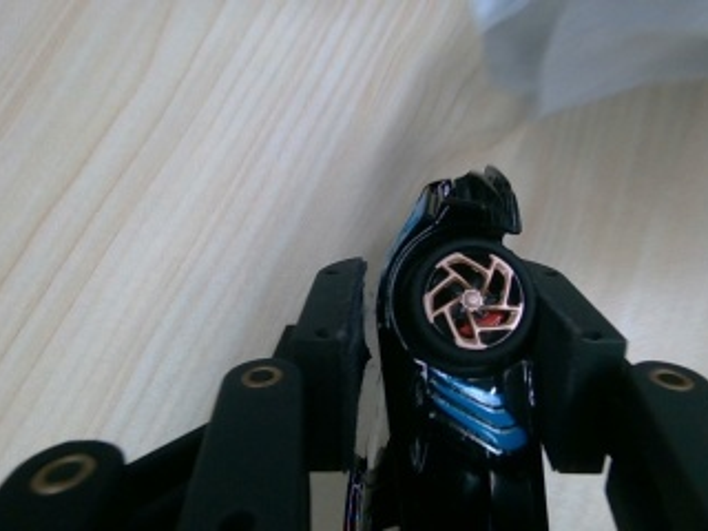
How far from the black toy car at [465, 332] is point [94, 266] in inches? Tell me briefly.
Straight-line distance, point [94, 266] to the black toy car at [465, 332]: 5.2 in.
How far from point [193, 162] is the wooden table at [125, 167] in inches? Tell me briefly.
Straight-line distance, the wooden table at [125, 167] to point [193, 162]: 0.9 in.
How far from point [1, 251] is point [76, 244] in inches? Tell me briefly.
Straight-line distance, point [76, 244] to point [1, 251]: 1.0 in.
